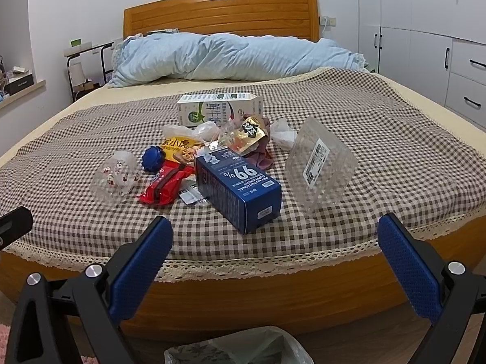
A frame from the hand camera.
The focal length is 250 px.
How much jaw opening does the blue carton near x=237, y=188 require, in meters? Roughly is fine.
0.09 m
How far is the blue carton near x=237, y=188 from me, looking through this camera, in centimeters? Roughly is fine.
33 cm
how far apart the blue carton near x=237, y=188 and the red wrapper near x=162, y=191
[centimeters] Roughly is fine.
14 cm
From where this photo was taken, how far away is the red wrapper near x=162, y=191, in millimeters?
377 mm
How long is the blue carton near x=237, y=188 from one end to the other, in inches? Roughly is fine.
6 in
